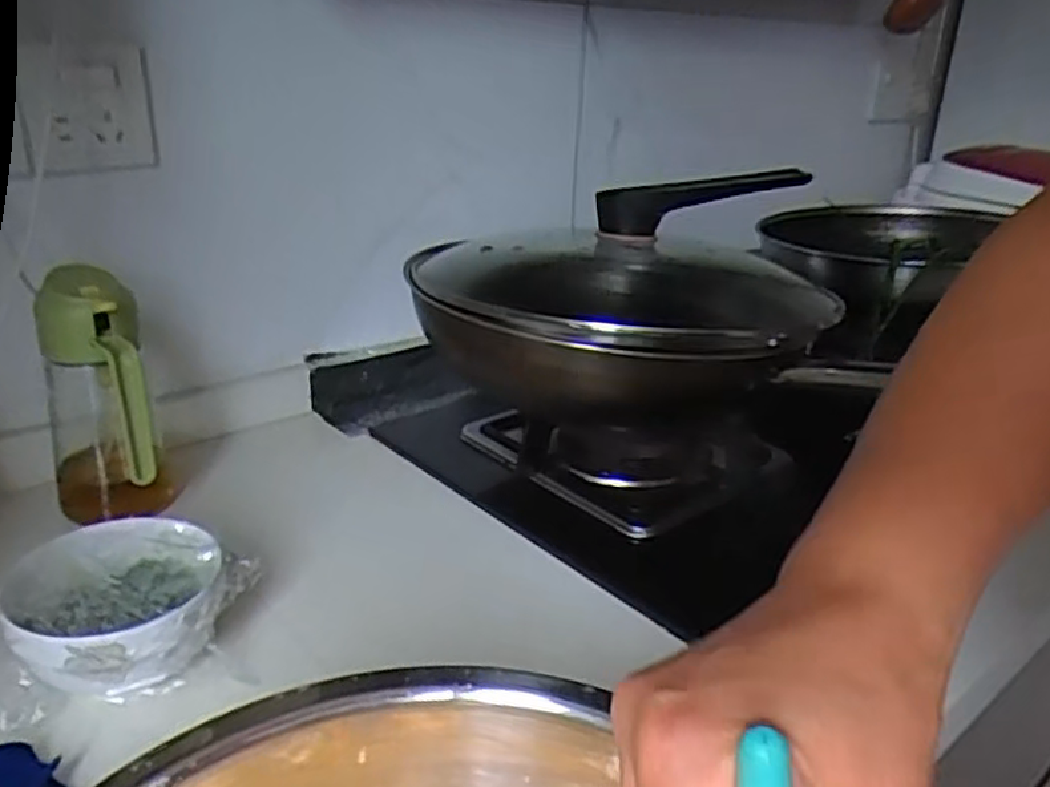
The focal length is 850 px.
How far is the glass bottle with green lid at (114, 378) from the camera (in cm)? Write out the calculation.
Edge pixels: (82, 263), (122, 518)
Physical size ≈ 18.4 cm
Size in pixels = √((122 − 82)² + (518 − 263)²) = 258 px
Depth = focal length × physical size / size in pixels = 850 × 18.4 / 258 = 60.6 cm
